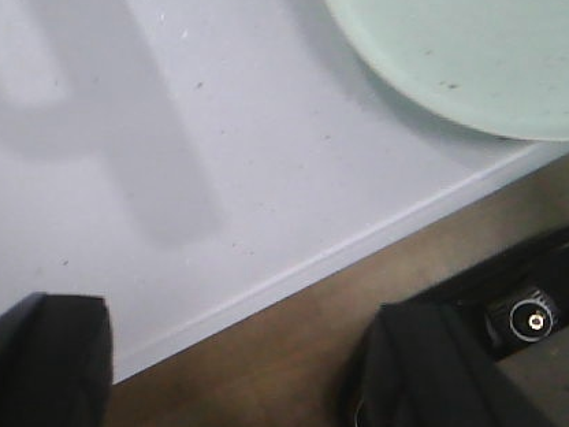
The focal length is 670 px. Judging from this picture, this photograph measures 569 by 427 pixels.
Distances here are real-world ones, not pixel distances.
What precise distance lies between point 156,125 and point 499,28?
15.0cm

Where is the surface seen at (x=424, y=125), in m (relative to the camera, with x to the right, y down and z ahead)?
(0.059, -0.037, 0.285)

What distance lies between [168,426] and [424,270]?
470mm

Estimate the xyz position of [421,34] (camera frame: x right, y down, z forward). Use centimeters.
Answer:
(5.7, -7.5, 28.2)

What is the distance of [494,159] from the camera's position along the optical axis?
282 mm

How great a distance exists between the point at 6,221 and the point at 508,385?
0.251 metres

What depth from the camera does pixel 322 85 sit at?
288mm

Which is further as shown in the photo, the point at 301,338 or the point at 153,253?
the point at 301,338

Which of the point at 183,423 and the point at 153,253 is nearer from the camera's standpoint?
the point at 153,253

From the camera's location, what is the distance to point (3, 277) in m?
0.289

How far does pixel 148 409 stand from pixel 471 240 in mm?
571

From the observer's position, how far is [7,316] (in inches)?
4.00

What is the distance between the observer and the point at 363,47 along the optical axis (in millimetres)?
273

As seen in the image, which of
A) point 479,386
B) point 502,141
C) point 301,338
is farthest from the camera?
point 301,338

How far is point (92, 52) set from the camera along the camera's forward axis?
0.967 feet

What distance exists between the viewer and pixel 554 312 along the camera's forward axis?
945 mm

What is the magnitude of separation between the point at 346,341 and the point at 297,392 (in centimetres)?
11.0

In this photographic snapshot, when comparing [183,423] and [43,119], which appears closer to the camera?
[43,119]

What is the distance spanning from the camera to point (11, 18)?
0.298 meters

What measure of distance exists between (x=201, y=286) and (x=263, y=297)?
0.088 ft

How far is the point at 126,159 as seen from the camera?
29.1cm

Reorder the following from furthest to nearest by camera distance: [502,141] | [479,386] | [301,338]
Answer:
[301,338] > [502,141] > [479,386]

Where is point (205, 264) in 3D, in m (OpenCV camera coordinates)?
(-0.034, 0.022, 0.286)
